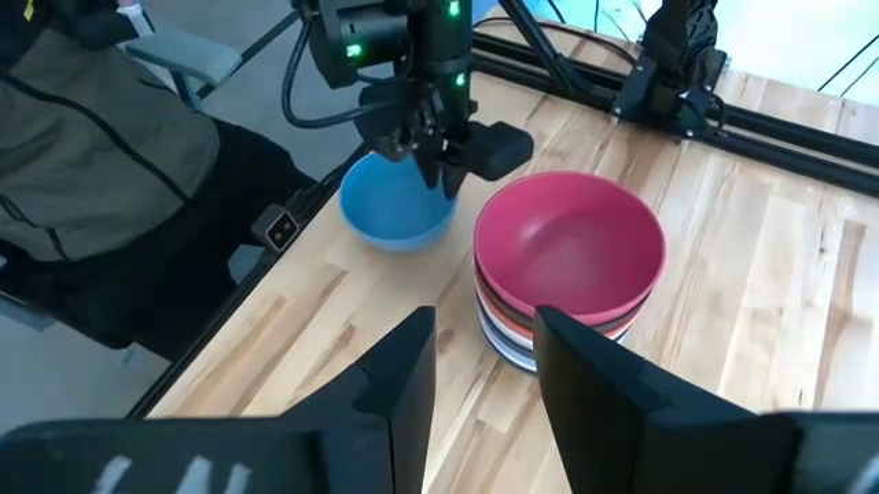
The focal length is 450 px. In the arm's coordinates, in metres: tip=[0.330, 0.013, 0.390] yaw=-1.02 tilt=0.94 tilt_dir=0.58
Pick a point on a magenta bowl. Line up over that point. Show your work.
Magenta bowl: pixel (569, 246)
Spot straight below the gripper: (474, 486)
Gap right in the image: about 0.091 m
Gap up in the image: about 0.183 m
Image right, in the arm's axes = (cos(yaw), sin(yaw)) = (cos(-1.02), sin(-1.02)) = (0.523, -0.852)
Image up, in the arm's axes = (-sin(yaw), cos(yaw)) = (0.852, 0.523)
Move = gap right * image right + gap up * image up = 0.091 * (0.523, -0.852) + 0.183 * (0.852, 0.523) = (0.204, 0.018) m
Target = tip + move = (0.330, 0.013) + (0.204, 0.018) = (0.534, 0.031) m
Length of the move = sqrt(0.204^2 + 0.018^2) = 0.205 m
Lined up to begin with (within 0.02 m)? 0.205 >= 0.02, so no
